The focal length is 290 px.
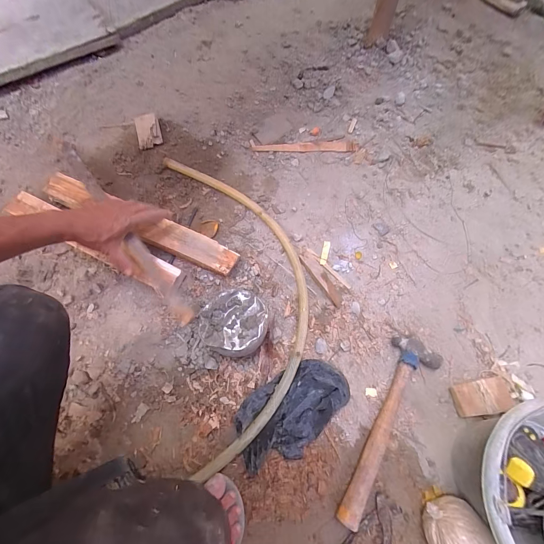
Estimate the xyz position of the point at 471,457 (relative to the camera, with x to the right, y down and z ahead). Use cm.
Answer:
(35.7, 33.3, 51.4)

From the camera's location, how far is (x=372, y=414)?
54.1 cm

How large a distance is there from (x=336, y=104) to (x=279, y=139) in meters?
0.192

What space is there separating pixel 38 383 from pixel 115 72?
0.863m

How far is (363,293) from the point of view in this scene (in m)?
0.619

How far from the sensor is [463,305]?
61.8 centimetres

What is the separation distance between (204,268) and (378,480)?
1.687 feet

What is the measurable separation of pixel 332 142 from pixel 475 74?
1.684 feet

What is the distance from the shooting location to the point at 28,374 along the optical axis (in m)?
0.316

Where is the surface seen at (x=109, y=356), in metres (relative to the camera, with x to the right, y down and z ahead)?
(-0.315, 0.163, 0.556)

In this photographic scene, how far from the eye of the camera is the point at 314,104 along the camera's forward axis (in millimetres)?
768

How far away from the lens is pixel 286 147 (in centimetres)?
73.4

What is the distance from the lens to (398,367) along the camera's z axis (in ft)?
1.855

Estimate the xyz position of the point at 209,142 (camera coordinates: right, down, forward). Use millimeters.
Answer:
(-160, -335, 738)

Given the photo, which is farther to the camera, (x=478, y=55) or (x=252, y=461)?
(x=478, y=55)

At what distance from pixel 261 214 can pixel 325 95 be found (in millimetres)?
400

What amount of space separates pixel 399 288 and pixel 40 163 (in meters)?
0.900

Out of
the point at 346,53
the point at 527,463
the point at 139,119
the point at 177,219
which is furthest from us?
the point at 346,53

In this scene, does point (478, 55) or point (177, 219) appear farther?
point (478, 55)

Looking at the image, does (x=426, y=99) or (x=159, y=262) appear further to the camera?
(x=426, y=99)

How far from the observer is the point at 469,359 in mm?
580

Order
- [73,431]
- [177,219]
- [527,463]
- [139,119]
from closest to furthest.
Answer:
1. [527,463]
2. [73,431]
3. [177,219]
4. [139,119]

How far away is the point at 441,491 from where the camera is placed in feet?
1.639
